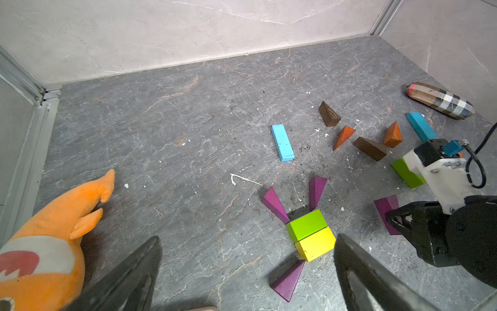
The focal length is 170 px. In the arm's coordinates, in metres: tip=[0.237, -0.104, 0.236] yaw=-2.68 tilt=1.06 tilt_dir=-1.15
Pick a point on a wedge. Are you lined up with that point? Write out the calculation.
Wedge: at (385, 207)
Where the gripper would land if lowered vertically: (238, 263)
Error right in the image ~ 0.263 m
Error up in the image ~ 0.080 m
Image right, in the arm's axes = (cos(yaw), sin(yaw)) = (cos(-2.68), sin(-2.68)) = (-0.895, -0.445)
Image up, in the arm's axes = (-sin(yaw), cos(yaw)) = (0.445, -0.895)
Move = error right * image right + error up * image up = 0.263 * (-0.895, -0.445) + 0.080 * (0.445, -0.895) = (-0.200, -0.189) m
Goal = tip + move = (0.237, -0.104) + (-0.200, -0.189) = (0.037, -0.293) m
Length of the move = sqrt((-0.200)**2 + (-0.189)**2) = 0.275 m
Lined up (within 0.02 m)? 0.275 >= 0.02, so no
